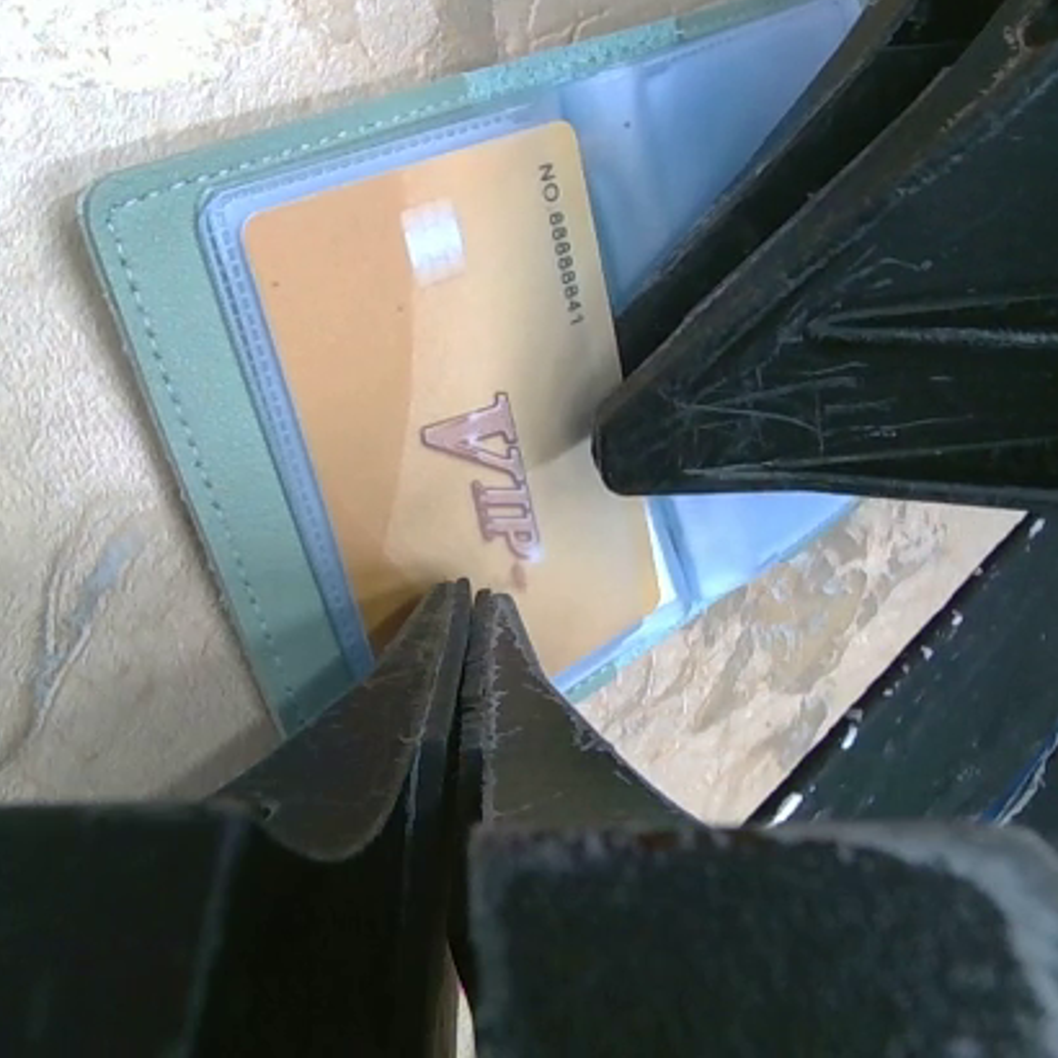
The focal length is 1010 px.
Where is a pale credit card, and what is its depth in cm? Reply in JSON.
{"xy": [432, 290], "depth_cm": 14.1}
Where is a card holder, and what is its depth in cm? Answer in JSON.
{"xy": [672, 104], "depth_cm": 16.6}
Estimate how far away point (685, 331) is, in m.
0.14
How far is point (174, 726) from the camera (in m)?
0.13
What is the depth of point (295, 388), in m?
0.13
